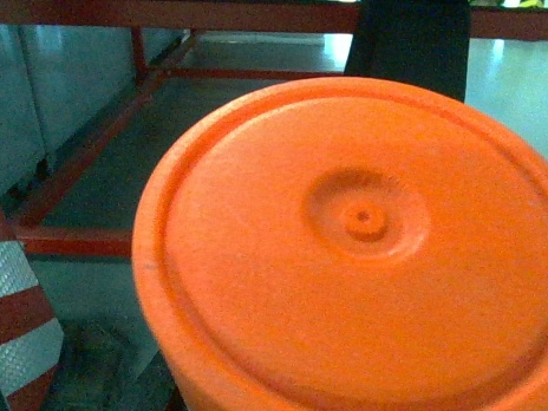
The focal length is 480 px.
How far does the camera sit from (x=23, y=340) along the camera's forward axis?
0.59m

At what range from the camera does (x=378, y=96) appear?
6.5 cm

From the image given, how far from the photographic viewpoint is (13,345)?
57.1 centimetres

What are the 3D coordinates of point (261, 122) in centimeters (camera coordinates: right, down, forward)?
(-0.2, -1.1, 6.3)

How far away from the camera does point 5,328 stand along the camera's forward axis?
558mm

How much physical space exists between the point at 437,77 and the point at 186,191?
0.47 m

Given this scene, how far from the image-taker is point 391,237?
2.37 inches

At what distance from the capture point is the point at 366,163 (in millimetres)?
61

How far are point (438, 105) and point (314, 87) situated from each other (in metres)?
0.02

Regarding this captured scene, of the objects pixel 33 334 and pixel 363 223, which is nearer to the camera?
pixel 363 223

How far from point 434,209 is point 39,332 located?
0.69 meters

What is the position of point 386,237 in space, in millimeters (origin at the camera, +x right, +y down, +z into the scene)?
(14, 4, 60)

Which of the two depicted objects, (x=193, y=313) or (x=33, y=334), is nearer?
(x=193, y=313)

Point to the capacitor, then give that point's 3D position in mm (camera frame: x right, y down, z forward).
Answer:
(365, 276), at (11, 9, 60)

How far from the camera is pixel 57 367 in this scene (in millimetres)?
685

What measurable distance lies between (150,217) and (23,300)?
63.6cm

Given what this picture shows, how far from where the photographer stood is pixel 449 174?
6.1 centimetres
